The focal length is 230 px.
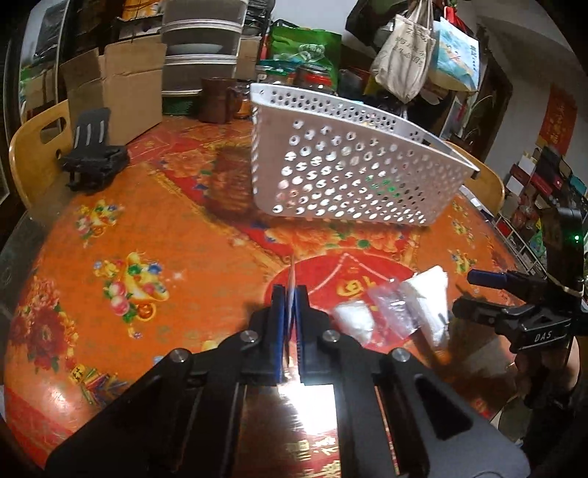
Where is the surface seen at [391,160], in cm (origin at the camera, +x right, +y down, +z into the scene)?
(11.2, -7.9, 21.7)

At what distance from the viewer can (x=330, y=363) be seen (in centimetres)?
6.6

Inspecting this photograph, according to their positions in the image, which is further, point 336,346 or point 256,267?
point 256,267

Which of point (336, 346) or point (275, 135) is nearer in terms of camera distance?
point (336, 346)

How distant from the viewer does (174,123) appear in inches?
19.69

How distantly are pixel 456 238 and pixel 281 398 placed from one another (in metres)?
0.408

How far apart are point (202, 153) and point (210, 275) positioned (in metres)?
0.276

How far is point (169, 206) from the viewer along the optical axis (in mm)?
263

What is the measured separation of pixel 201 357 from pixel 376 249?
258 millimetres

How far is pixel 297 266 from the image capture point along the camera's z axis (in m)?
0.236

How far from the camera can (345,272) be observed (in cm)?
24.1

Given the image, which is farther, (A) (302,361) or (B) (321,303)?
(B) (321,303)

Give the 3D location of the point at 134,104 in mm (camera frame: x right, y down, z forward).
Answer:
(-333, -282, 350)

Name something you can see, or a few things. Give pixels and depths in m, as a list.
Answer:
- white perforated basket (349, 166): 0.219 m
- desk (165, 228): 0.235 m

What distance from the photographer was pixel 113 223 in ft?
0.722

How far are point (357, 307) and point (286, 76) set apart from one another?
0.589 meters

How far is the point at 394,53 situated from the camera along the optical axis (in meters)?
0.694

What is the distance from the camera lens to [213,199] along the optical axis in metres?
0.291
